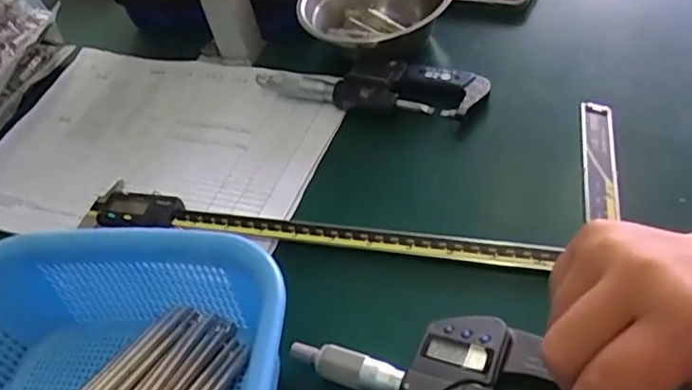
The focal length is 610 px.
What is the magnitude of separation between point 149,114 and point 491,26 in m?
0.303

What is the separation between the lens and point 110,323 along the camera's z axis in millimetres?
380

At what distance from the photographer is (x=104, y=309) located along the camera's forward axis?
379 millimetres

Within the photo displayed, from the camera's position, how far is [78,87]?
0.556m

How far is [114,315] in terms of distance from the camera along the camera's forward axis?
1.244 ft

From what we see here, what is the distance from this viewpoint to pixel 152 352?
353 millimetres

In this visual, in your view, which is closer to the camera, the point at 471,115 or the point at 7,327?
the point at 7,327

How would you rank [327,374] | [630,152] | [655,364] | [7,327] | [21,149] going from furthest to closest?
[21,149] > [630,152] > [7,327] > [327,374] > [655,364]

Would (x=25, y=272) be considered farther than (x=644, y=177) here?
No

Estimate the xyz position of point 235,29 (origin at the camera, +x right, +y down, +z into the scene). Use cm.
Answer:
(-9.4, -14.0, 52.0)

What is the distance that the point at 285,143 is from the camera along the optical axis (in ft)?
1.551

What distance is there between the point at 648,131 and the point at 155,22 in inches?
17.18

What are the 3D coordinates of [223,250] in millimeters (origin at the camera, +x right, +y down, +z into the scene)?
(-64, 29, 322)

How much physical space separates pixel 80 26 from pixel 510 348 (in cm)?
72.8

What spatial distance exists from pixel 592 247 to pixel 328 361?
0.501 feet

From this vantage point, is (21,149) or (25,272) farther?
(21,149)

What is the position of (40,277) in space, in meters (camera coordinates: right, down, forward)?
(-0.180, 0.049, 0.361)

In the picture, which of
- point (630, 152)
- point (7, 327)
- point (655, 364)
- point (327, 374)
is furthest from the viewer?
point (630, 152)

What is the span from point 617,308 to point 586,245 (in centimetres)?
3.5

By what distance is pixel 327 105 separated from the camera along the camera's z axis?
48.3 centimetres

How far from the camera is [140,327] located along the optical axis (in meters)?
0.378

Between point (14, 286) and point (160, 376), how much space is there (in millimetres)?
101

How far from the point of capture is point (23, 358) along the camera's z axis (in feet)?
1.231
